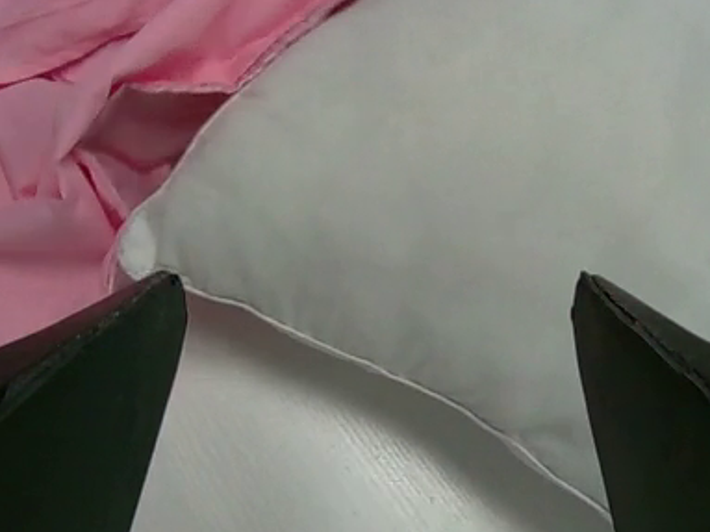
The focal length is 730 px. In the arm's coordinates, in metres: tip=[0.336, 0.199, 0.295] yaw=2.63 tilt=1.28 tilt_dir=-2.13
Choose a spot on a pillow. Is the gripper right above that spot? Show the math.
Pillow: pixel (586, 80)
Where the gripper would land: (314, 429)
Error right in the picture: about 0.095 m
Error up in the picture: about 0.123 m
Picture right, in the arm's axes = (cos(yaw), sin(yaw)) = (cos(2.63), sin(2.63)) = (-0.872, 0.490)
Picture up, in the arm's axes = (-sin(yaw), cos(yaw)) = (-0.490, -0.872)
Move = error right * picture right + error up * picture up = 0.095 * (-0.872, 0.490) + 0.123 * (-0.490, -0.872) = (-0.143, -0.061) m
Target = tip + move = (0.336, 0.199) + (-0.143, -0.061) = (0.193, 0.138) m
Distance to move = sqrt((-0.143)^2 + (-0.061)^2) = 0.155 m
Lined up (within 0.02 m)? 0.155 >= 0.02, so no
